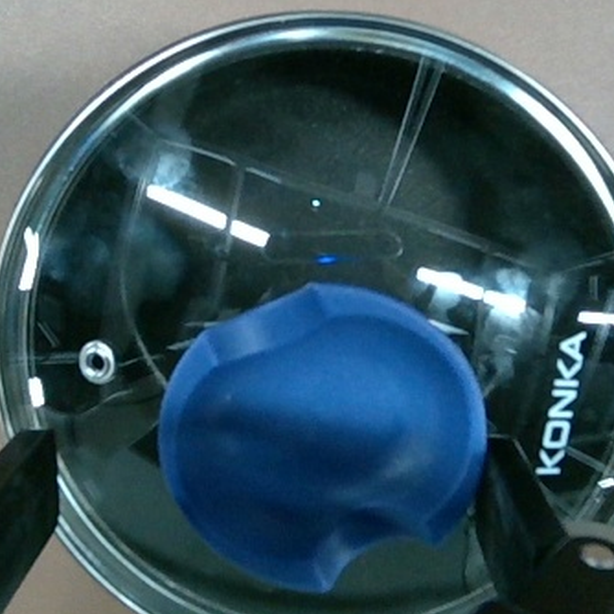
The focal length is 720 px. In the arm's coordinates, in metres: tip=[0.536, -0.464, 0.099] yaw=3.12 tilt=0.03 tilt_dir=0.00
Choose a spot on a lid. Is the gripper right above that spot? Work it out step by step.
Lid: pixel (284, 153)
Going straight down, the gripper lands at: (267, 475)
Gap right in the image: about 0.002 m
Gap up in the image: about 0.074 m
Image right, in the arm's axes = (cos(yaw), sin(yaw)) = (cos(3.12), sin(3.12)) = (-1.000, 0.022)
Image up, in the arm's axes = (-sin(yaw), cos(yaw)) = (-0.022, -1.000)
Move = gap right * image right + gap up * image up = 0.002 * (-1.000, 0.022) + 0.074 * (-0.022, -1.000) = (-0.004, -0.074) m
Target = tip + move = (0.536, -0.464) + (-0.004, -0.074) = (0.532, -0.538) m
Distance to move = sqrt((-0.004)^2 + (-0.074)^2) = 0.074 m
Lined up (within 0.02 m)? 0.074 >= 0.02, so no
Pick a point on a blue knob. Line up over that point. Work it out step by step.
Blue knob: pixel (326, 423)
Going straight down, the gripper lands at: (267, 475)
Gap right in the image: about 0.014 m
Gap up in the image: about 0.025 m
Image right, in the arm's axes = (cos(yaw), sin(yaw)) = (cos(3.12), sin(3.12)) = (-1.000, 0.022)
Image up, in the arm's axes = (-sin(yaw), cos(yaw)) = (-0.022, -1.000)
Move = gap right * image right + gap up * image up = 0.014 * (-1.000, 0.022) + 0.025 * (-0.022, -1.000) = (-0.015, -0.025) m
Target = tip + move = (0.536, -0.464) + (-0.015, -0.025) = (0.521, -0.489) m
Distance to move = sqrt((-0.015)^2 + (-0.025)^2) = 0.029 m
Already lined up (within 0.02 m)? 0.029 >= 0.02, so no
